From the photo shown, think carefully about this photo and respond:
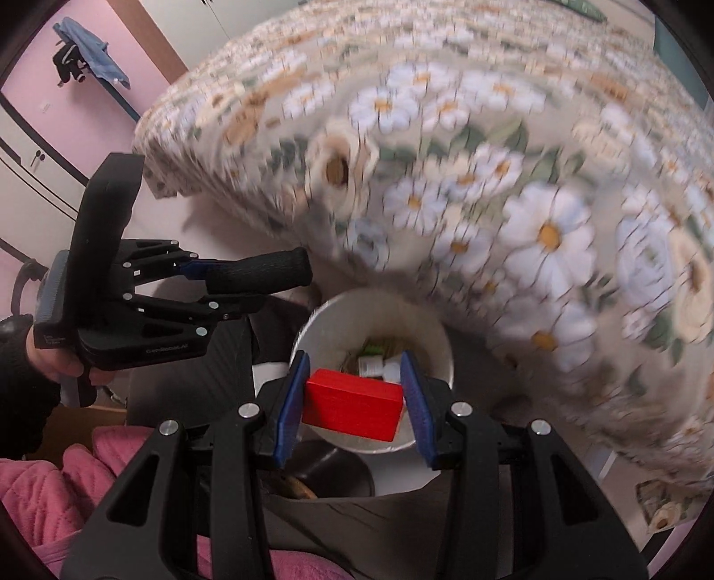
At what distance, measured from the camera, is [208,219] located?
1.024m

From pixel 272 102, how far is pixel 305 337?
0.340 metres

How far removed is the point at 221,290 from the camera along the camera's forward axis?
0.669 feet

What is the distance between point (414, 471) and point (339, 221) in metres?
0.600

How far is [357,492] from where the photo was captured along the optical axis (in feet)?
1.571

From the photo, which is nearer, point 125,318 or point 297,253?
point 125,318

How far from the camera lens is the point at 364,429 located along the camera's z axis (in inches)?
4.10

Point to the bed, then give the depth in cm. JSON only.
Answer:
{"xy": [490, 155], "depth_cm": 16.3}

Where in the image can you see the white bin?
(428, 335)

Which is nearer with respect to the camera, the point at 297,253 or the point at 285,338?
the point at 297,253

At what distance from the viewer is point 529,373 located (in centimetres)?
27.1

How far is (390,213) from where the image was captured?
0.689 feet

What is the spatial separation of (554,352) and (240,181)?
0.378 meters

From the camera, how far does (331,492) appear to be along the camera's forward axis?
15.83 inches

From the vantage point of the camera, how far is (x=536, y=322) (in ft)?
0.538

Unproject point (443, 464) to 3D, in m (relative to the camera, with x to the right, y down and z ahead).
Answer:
(0.025, 0.047, 0.062)

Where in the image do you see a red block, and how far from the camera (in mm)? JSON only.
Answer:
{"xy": [352, 403], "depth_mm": 103}

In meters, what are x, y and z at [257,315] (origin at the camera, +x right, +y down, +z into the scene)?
(-0.156, 0.037, 0.426)

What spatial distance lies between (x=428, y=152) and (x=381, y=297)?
27.5 centimetres

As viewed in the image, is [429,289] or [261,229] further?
[261,229]
